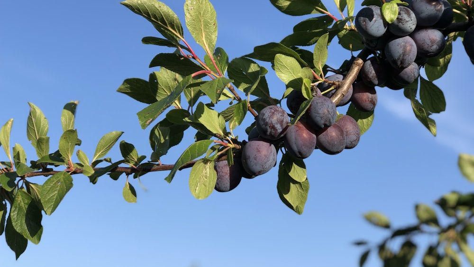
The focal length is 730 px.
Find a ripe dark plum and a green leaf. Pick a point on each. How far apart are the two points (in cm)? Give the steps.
Ripe dark plum: pixel (258, 156), depth ≈ 73.4 cm
Green leaf: pixel (273, 51), depth ≈ 76.7 cm
Offset in the image plane ≈ 11.0 cm
Depth offset = 76.7 − 73.4 = 3.3 cm
Distance = √(offset in the image plane² + depth offset²) = √(11.0² + 3.3²) = 11.5 cm
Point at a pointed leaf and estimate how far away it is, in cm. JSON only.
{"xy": [161, 104], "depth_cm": 71.8}
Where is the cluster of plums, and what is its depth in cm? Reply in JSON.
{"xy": [288, 138], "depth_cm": 73.5}
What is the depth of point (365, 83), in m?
0.816
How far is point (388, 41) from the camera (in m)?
0.793
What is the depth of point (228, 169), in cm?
77.5
